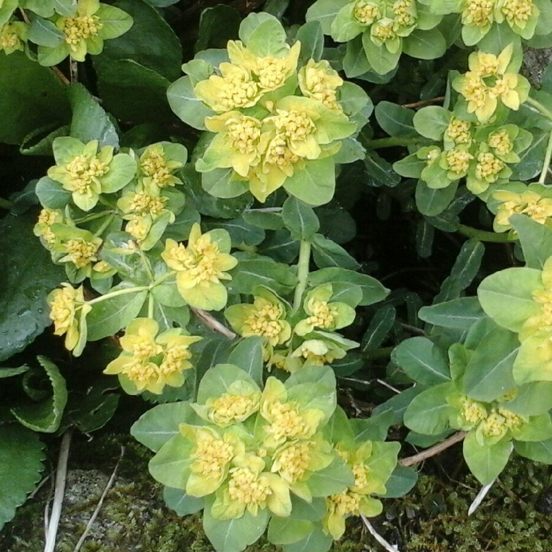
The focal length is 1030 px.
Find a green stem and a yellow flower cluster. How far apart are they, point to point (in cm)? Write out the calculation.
Green stem: pixel (302, 273), depth ≈ 39.2 cm
Yellow flower cluster: pixel (151, 357), depth ≈ 36.0 cm
Gap across the image ≈ 6.1 cm
Depth gap = 39.2 − 36.0 = 3.2 cm
Straight-line distance = √(gap across the image² + depth gap²) = √(6.1² + 3.2²) = 6.9 cm
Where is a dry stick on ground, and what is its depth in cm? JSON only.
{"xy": [433, 449], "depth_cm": 41.7}
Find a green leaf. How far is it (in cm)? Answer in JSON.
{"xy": [352, 278], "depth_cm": 39.8}
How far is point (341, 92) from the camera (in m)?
0.386
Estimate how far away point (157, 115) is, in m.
0.460
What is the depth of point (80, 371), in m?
0.469
